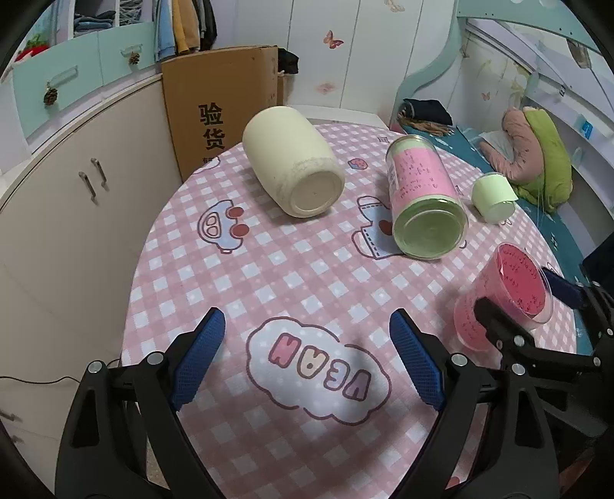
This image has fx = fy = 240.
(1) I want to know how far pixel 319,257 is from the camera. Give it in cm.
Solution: That's 19.2 centimetres.
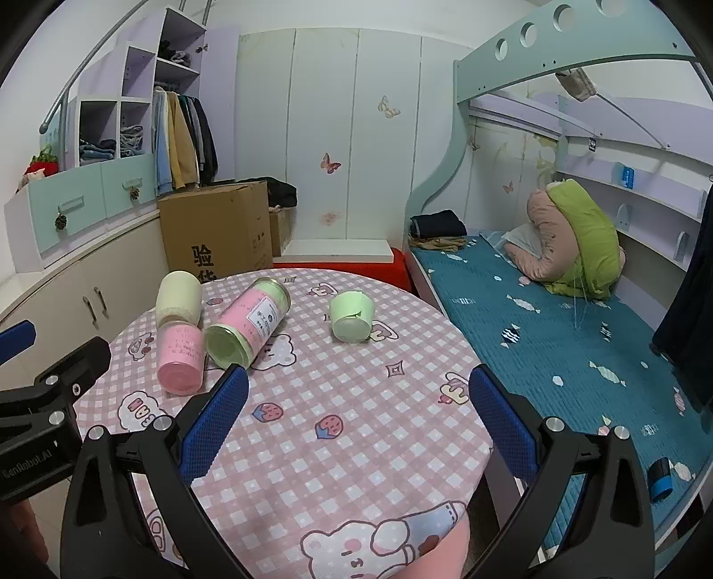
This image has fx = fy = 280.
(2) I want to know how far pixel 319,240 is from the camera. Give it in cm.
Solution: That's 175.5 centimetres.
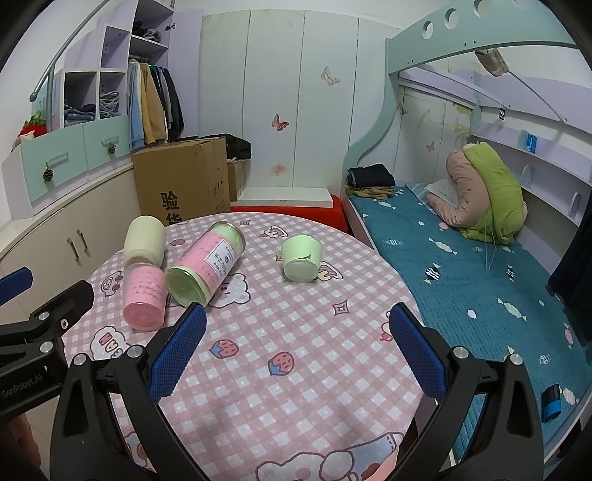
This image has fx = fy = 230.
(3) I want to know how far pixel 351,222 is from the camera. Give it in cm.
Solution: That's 140.1 centimetres.
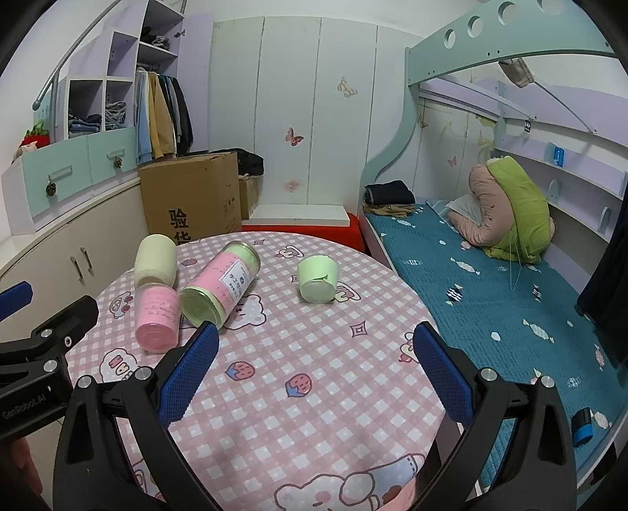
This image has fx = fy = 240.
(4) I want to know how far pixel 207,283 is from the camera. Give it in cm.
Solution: That's 27.0 centimetres.
